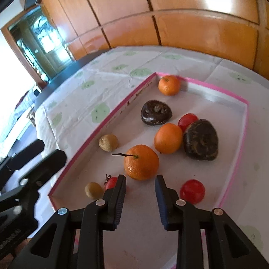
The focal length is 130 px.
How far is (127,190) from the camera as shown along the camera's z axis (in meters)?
0.15

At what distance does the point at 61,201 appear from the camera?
0.17 meters

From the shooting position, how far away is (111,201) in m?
0.08

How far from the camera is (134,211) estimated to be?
0.436 feet

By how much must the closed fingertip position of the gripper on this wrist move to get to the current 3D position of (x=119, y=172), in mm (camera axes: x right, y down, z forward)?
(-27, 5, 42)

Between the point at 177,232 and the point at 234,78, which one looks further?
the point at 234,78

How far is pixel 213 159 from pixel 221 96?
11.6cm

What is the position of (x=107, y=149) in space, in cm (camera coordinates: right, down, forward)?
(-3.9, 2.1, 17.8)

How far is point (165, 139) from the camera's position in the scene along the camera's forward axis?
0.14 meters

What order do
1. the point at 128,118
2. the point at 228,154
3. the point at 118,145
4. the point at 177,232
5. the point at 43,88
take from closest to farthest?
the point at 177,232 → the point at 228,154 → the point at 118,145 → the point at 128,118 → the point at 43,88

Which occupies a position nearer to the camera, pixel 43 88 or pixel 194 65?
pixel 194 65

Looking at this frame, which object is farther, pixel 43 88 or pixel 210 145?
pixel 43 88

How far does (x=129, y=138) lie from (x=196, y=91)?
0.15 metres

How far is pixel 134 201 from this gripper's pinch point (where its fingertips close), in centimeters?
3.9

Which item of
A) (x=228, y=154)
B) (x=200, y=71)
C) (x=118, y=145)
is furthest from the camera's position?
(x=200, y=71)

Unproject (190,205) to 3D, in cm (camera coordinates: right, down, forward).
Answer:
(3.5, 4.5, 6.7)

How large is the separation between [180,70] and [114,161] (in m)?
0.26

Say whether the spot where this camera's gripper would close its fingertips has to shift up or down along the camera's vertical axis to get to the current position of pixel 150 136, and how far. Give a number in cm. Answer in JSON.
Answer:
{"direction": "up", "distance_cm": 4.4}

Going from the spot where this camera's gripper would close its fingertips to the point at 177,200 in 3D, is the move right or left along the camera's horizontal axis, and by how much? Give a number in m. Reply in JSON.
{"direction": "right", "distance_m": 0.022}

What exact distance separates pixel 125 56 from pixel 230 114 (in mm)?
418

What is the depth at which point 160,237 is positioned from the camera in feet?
0.35

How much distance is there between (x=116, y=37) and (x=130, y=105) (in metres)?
0.59

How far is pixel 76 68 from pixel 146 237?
0.78 metres

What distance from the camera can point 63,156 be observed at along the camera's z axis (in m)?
0.11

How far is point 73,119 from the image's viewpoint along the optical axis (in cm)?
28.5

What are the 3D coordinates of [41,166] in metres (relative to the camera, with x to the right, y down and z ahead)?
(-0.081, 0.025, 0.085)

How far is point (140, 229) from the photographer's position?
0.12 m
